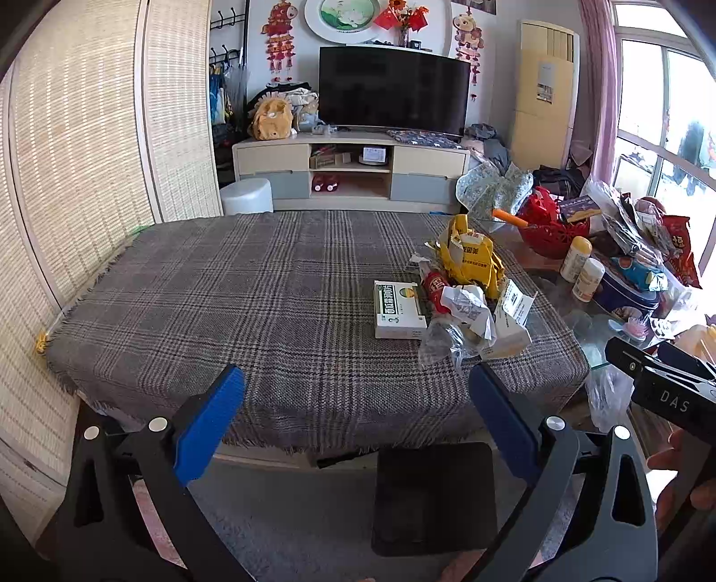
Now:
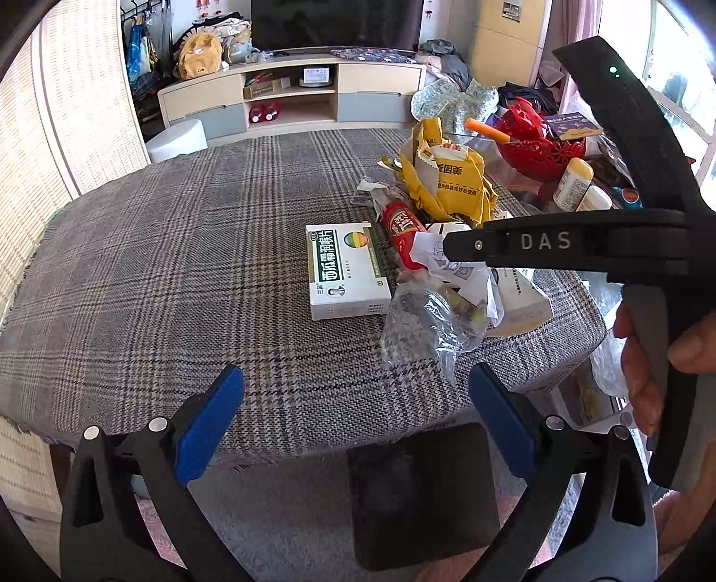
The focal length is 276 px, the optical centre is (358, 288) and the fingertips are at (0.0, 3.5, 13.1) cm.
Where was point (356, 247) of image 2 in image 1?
[407, 297]
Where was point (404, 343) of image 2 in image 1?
[432, 353]
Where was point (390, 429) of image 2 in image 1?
[419, 405]
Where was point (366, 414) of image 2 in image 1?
[404, 394]
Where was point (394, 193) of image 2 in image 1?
[434, 265]
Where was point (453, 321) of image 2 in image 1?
[465, 344]
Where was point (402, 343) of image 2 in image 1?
[430, 353]
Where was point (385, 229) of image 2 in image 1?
[426, 289]
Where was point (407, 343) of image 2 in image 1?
[434, 353]
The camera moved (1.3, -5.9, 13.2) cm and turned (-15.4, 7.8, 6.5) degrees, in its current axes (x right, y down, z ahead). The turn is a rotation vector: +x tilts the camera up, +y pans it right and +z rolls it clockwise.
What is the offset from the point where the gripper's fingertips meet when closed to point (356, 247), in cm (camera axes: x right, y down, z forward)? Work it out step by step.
Match in image 1: (407, 297)
Lens distortion: small
Corrected for the turn = (407, 297) rotated by (15.4, -7.8, -6.5) degrees = (366, 218)
Parallax in y = 218 − 247 = -29 px
Pixels from centre = 218 − 288 = -70 px
Depth = (focal length × move down − pixels from centre × move ahead) / parallax = (276 × (-5.9) − (-70) × 13.2) / (-29) = (-1628.4 − (-924)) / (-29) = -704.4 / (-29) = 24.3 cm
Right of the camera = (x − centre x) × depth / focal length = (356 − 358) × 24.3 / 276 = -0.2 cm
Down from the camera = (y − centre y) × depth / focal length = (247 − 288) × 24.3 / 276 = -3.6 cm
From the fingertips = (right, down, depth) − fingertips = (-0.2, -3.6, 24.3) − (0.0, 3.5, 13.1) = (-0.2, -7.1, 11.2) cm
Between the fingers? no
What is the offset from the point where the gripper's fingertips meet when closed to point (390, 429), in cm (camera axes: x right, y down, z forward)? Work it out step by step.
Match in image 1: (419, 405)
Lens distortion: significant, but it mostly cancels in the depth
Corrected for the turn = (419, 405) rotated by (15.4, -7.8, -6.5) degrees = (385, 318)
Parallax in y = 318 − 429 = -111 px
Pixels from centre = 318 − 288 = 30 px
Depth = (focal length × move down − pixels from centre × move ahead) / parallax = (276 × (-5.9) − 30 × 13.2) / (-111) = (-1628.4 − 396) / (-111) = -2024.4 / (-111) = 18.2 cm
Right of the camera ≈ 2.3 cm
Down from the camera ≈ 10.2 cm
From the fingertips = (right, down, depth) − fingertips = (2.3, 10.2, 18.2) − (0.0, 3.5, 13.1) = (2.3, 6.7, 5.1) cm
Between the fingers? no
